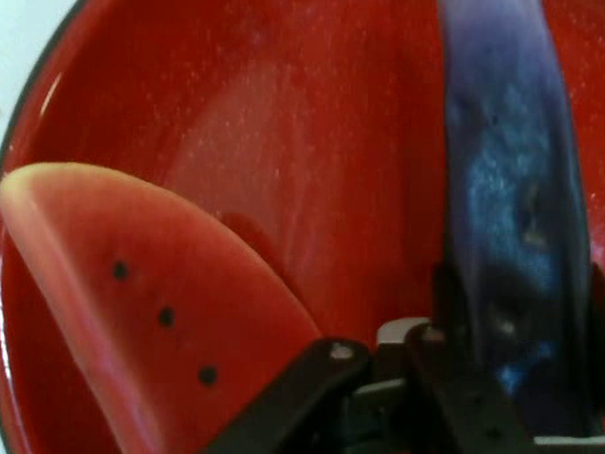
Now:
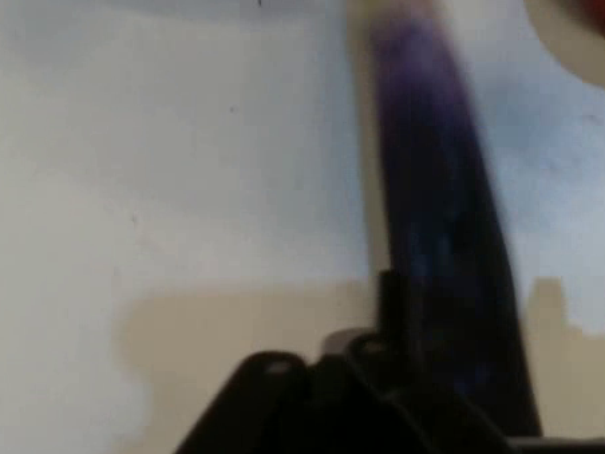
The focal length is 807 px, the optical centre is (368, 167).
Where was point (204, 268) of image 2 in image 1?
out of view
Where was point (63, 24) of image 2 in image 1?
out of view
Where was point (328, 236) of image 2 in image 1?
out of view
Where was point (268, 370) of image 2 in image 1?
on the gripper
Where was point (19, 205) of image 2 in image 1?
out of view
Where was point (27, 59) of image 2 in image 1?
out of view
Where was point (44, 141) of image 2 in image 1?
out of view
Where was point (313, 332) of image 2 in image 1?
out of view
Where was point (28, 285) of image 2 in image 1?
out of view
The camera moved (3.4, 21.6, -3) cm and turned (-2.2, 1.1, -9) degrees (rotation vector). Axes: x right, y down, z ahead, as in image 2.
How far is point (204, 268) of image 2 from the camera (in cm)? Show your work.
Match in image 1: out of view, so can't triangulate
Estimated depth ~ 25.6 cm
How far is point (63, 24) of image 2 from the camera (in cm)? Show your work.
Match in image 1: out of view, so can't triangulate
Estimated depth ~ 26.7 cm
